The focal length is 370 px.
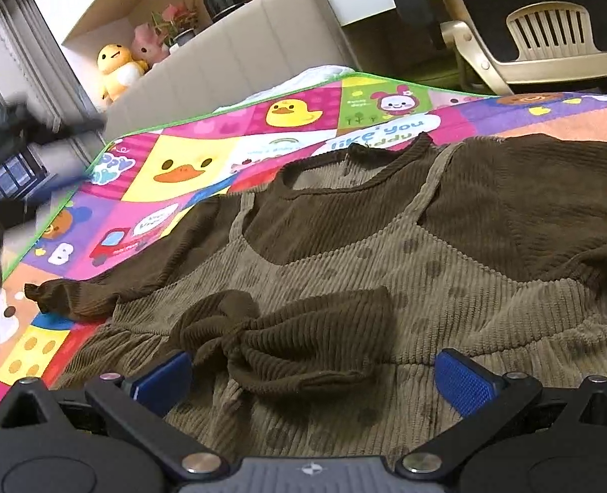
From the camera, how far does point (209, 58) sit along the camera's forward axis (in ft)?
4.08

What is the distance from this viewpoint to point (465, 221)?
0.19 meters

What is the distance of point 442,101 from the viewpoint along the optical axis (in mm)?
688

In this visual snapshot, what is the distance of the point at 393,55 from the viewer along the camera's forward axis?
4.214 ft

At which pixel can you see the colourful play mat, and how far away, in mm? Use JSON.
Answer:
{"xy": [217, 150], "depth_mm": 700}

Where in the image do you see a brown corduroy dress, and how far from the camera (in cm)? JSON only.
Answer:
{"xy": [407, 276], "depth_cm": 18.0}

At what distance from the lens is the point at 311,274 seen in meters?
0.22

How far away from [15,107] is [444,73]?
1.34 m

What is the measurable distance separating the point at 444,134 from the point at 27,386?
0.35m

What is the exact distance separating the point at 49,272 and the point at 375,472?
587mm

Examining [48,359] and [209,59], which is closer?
[48,359]

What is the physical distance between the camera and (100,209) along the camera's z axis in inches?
23.35

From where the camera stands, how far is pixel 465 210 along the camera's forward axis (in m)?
0.20

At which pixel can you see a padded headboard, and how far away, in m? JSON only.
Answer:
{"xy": [232, 55], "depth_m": 1.201}

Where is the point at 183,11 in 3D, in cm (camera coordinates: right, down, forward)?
(-53.5, -104.2, 135.7)

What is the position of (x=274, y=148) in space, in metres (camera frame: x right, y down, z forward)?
(-0.052, -0.176, 0.658)

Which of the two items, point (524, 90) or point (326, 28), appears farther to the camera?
point (326, 28)

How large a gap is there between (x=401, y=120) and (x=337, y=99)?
0.40 meters

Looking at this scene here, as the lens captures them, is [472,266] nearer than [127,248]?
Yes

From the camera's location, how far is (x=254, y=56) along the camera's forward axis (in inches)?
46.24

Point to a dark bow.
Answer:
(297, 331)
